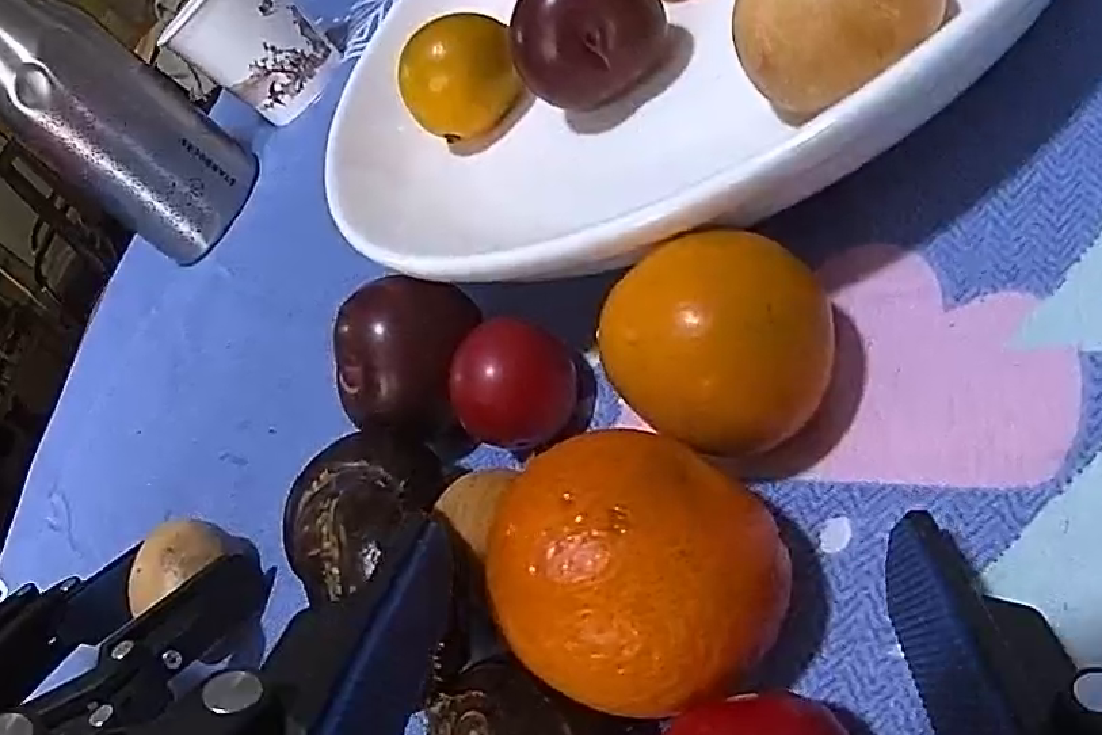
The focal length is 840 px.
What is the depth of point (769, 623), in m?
0.109
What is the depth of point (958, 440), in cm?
12.8
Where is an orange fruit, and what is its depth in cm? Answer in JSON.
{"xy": [633, 567], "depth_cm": 10.5}
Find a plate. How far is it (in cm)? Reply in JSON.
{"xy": [557, 194], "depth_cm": 20.8}
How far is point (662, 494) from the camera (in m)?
0.110
